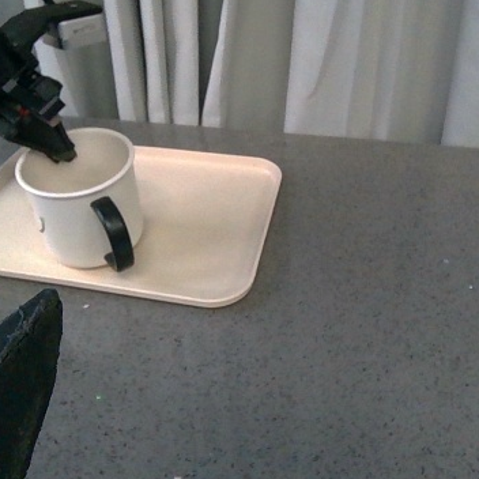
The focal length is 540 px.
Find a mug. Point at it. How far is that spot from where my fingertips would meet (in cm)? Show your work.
Where the fingertips would meet: pixel (285, 307), depth ≈ 10.0 cm
Mug: pixel (83, 199), depth ≈ 41.4 cm
Ahead = object depth − fingertip depth = 41.4 − 10.0 = 31.4 cm
Right of the fingertips ≈ -12.9 cm
Down from the fingertips ≈ -1.2 cm
Straight-line distance = √(ahead² + right² + down²) = √(31.4² + (-12.9)² + (-1.2)²) = 34.0 cm
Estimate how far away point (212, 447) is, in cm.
33.1
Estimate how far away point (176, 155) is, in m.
0.629
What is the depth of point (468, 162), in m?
0.626
